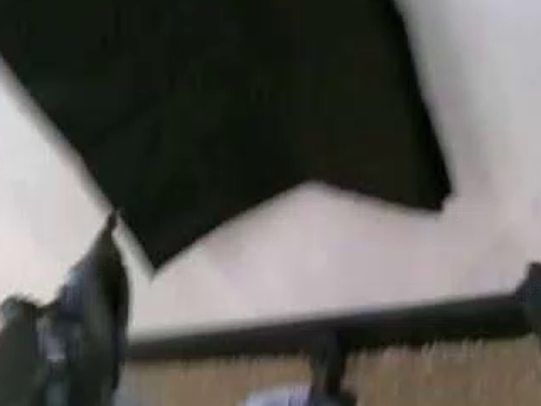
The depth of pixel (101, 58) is 0.419 m.
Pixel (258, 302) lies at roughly 0.635 m from the camera.
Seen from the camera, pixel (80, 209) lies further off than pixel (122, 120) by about 0.156 m.
